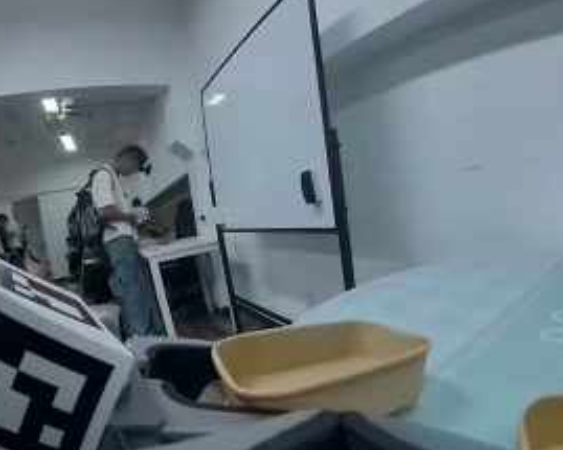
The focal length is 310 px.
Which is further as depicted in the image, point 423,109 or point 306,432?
point 423,109

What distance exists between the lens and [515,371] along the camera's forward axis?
244mm

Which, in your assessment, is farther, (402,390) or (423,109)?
(423,109)

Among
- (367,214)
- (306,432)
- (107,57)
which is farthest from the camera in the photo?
(107,57)

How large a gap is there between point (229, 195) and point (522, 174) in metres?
1.463

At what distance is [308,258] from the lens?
1.807 meters

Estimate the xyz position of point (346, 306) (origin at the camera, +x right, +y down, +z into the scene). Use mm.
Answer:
(114, 146, 543)

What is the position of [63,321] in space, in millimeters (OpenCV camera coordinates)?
(-91, 37, 118)

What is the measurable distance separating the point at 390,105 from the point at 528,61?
0.534 m

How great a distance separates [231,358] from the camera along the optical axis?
258 mm

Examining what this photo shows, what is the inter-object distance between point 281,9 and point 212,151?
1025 mm

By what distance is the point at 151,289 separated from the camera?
8.134 feet

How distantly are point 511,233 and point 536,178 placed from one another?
0.182m

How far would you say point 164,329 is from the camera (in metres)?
2.474

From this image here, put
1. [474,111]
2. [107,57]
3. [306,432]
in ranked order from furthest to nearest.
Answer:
[107,57], [474,111], [306,432]

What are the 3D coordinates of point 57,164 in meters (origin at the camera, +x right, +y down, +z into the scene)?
(-3.386, -0.946, 4.436)

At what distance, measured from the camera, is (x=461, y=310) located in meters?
0.417

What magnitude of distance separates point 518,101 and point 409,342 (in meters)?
0.852

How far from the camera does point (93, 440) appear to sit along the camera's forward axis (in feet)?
0.366

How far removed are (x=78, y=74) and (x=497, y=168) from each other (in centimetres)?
315.9

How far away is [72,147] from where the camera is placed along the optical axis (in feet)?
14.815

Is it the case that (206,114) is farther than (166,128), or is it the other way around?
(166,128)

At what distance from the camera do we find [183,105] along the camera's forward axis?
290.4 cm
